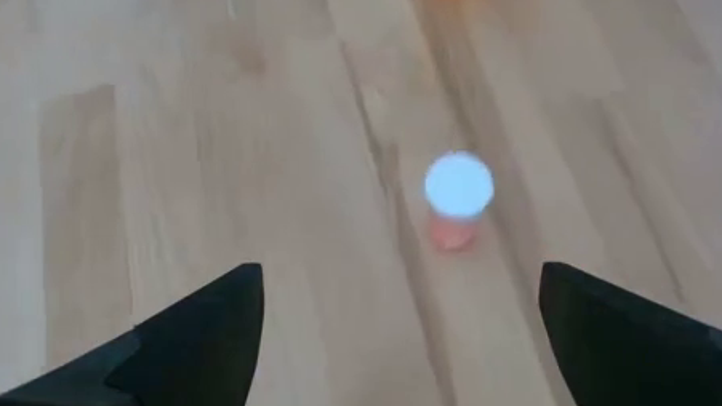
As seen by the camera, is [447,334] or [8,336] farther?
[8,336]

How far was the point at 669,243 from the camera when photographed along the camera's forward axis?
24.4 cm

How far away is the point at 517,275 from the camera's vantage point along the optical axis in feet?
0.810

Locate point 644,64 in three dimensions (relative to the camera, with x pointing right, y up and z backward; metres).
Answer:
(0.151, 0.074, -0.275)

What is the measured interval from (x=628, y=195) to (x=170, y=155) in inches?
9.51

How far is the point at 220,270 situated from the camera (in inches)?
10.42

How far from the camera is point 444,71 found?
0.288 m

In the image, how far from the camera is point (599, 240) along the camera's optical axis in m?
0.248

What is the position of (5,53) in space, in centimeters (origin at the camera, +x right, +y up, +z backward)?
(-22.9, 9.6, -32.8)

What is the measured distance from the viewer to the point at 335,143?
0.922ft

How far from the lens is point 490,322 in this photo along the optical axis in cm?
24.2

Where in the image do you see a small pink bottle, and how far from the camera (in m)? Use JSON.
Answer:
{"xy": [458, 202], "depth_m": 0.199}

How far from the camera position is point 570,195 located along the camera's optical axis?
10.11 inches

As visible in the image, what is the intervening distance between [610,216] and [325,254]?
0.140 meters

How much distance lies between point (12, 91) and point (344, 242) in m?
0.233

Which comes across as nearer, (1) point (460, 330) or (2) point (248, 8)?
(1) point (460, 330)

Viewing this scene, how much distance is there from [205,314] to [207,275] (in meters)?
0.192

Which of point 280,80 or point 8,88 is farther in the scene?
point 8,88
